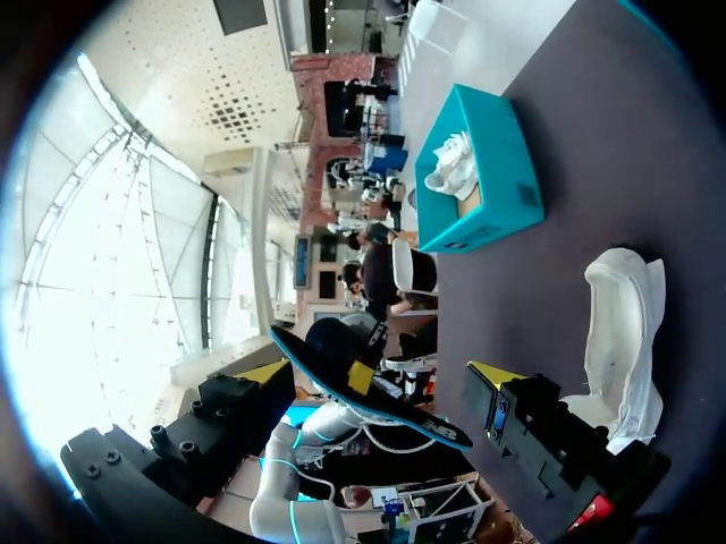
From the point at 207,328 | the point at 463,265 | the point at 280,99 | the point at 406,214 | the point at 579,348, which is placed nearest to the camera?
the point at 579,348

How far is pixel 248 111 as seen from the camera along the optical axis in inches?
190.61

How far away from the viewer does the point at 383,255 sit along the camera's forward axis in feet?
6.131

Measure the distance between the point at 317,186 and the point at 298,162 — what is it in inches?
36.22

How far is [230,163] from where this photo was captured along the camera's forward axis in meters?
5.824

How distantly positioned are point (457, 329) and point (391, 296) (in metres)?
1.236

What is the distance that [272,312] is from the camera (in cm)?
733.5

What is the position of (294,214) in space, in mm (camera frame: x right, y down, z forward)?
(-2714, -2022, 7054)

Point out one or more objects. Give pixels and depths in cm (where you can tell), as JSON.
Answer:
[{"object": "shoe", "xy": [624, 323]}, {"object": "insole", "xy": [363, 391], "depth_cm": 22.8}]

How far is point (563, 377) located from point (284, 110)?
24.225 feet

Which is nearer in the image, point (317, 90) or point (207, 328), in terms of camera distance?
point (317, 90)

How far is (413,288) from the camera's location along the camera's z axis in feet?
5.885

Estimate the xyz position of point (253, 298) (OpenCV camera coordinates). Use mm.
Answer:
(-4072, 648, 6924)

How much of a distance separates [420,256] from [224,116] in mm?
7368

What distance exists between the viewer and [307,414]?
1.309 meters

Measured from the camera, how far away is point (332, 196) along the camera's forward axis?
5.973 m

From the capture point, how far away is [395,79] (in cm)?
447.7
